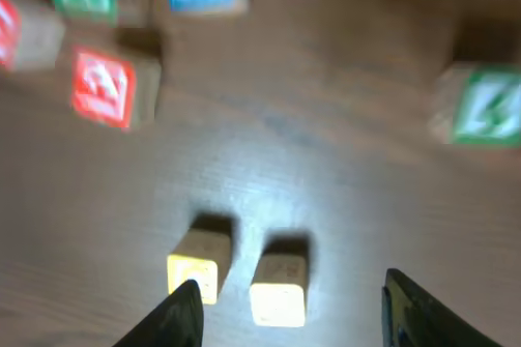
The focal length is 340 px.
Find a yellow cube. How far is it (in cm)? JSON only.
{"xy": [279, 296], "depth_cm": 19.2}
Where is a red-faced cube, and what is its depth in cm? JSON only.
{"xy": [115, 78], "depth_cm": 15.8}
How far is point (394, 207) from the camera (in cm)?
19.6
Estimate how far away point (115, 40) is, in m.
0.181
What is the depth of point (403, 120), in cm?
17.8
